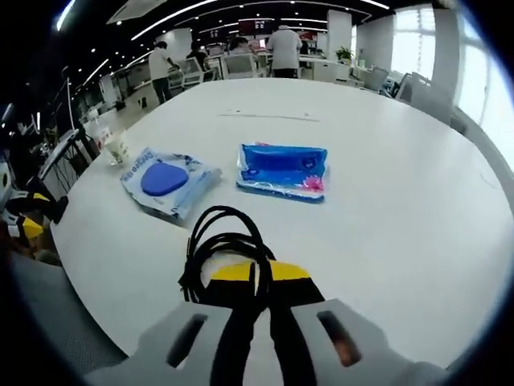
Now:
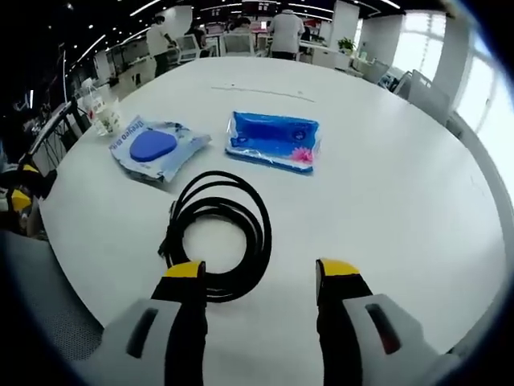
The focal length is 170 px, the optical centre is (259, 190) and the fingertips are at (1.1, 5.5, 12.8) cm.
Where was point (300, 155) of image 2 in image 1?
[312, 184]
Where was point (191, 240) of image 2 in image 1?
[209, 274]
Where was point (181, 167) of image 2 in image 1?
[194, 203]
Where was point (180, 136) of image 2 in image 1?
[190, 169]
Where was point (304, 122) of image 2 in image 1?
[313, 151]
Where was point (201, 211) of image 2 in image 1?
[217, 247]
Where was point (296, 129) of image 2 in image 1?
[306, 157]
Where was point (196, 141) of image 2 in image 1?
[207, 175]
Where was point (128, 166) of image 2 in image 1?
[141, 201]
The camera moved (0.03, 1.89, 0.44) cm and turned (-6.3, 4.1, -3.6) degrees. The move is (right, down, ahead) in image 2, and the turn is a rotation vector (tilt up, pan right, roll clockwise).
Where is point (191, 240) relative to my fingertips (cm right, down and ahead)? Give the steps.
Match in image 1: (209, 274)
Lens distortion: too large to triangulate
Depth ≈ 16.6 cm
Right of the camera ≈ -7.3 cm
Down from the camera ≈ 5.3 cm
Offset = (right, down, depth) − fingertips = (-7.3, 5.3, 16.6) − (1.1, 5.5, 12.8) = (-8.4, -0.2, 3.8) cm
Between the fingers? no
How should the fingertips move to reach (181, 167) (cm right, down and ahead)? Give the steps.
Match in image 1: (194, 203)
Lens distortion: too large to triangulate
Depth ≈ 22.8 cm
Right of the camera ≈ -11.5 cm
Down from the camera ≈ -3.4 cm
Offset = (right, down, depth) − fingertips = (-11.5, -3.4, 22.8) − (1.1, 5.5, 12.8) = (-12.6, -8.9, 10.0) cm
Between the fingers? no
